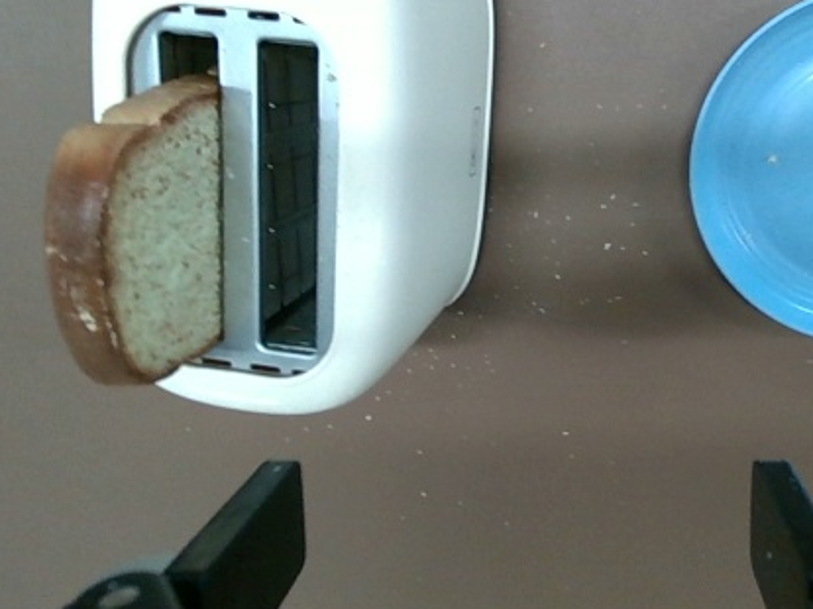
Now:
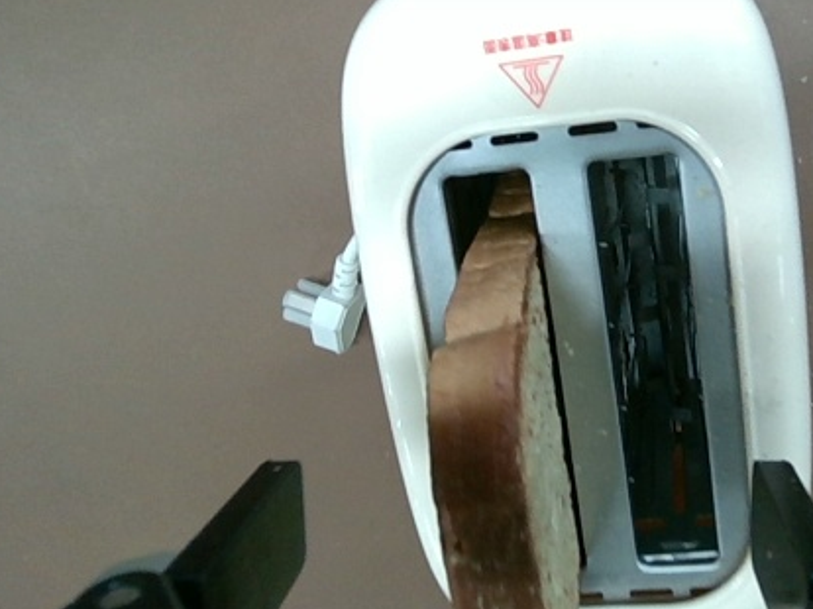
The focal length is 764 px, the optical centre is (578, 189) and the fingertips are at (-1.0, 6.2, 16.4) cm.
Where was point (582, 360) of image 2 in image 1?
[237, 183]
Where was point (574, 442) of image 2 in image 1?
[227, 246]
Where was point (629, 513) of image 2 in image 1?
[257, 306]
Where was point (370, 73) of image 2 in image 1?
out of view
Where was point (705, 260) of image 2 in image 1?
[330, 127]
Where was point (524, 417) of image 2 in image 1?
[133, 181]
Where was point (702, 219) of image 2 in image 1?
[330, 97]
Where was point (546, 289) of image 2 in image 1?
[221, 127]
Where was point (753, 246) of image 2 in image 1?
[361, 122]
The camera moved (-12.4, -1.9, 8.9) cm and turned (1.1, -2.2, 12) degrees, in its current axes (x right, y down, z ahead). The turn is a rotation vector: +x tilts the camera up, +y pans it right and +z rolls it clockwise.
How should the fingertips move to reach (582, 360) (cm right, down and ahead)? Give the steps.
Match in image 1: (237, 183)
Lens distortion: small
Corrected for the turn = (237, 183) rotated by (-1.1, 2.2, -12) degrees = (279, 264)
Disparity in x = 279 - 582 = -303 px
Pixels from centre = 279 - 578 = -299 px
Depth = (focal length × move right - pixels from centre × move ahead) / disparity = (764 × (-12.4) - (-299) × 8.9) / (-303) = (-9473.6 - (-2661.1)) / (-303) = -6812.5 / (-303) = 22.5 cm
Right of the camera = (x - centre x) × depth / focal length = (582 - 578) × 22.5 / 764 = 0.1 cm
Down from the camera = (y - centre y) × depth / focal length = (360 - 189) × 22.5 / 764 = 5.0 cm
Offset = (right, down, depth) - fingertips = (0.1, 5.0, 22.5) - (-1.0, 6.2, 16.4) = (1.1, -1.2, 6.1) cm
Would closing now pinch that exact spot? no
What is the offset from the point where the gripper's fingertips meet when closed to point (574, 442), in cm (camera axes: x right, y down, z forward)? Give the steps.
Match in image 1: (227, 246)
Lens distortion: small
Corrected for the turn = (227, 246) rotated by (-1.1, 2.2, -12) degrees = (282, 327)
Disparity in x = 282 - 574 = -292 px
Pixels from centre = 282 - 578 = -296 px
Depth = (focal length × move right - pixels from centre × move ahead) / disparity = (764 × (-12.4) - (-296) × 8.9) / (-292) = (-9473.6 - (-2634.4)) / (-292) = -6839.2 / (-292) = 23.4 cm
Right of the camera = (x - centre x) × depth / focal length = (574 - 578) × 23.4 / 764 = -0.1 cm
Down from the camera = (y - centre y) × depth / focal length = (442 - 189) × 23.4 / 764 = 7.7 cm
Offset = (right, down, depth) - fingertips = (-0.1, 7.7, 23.4) - (-1.0, 6.2, 16.4) = (0.9, 1.5, 7.0) cm
Would closing now pinch that exact spot? no
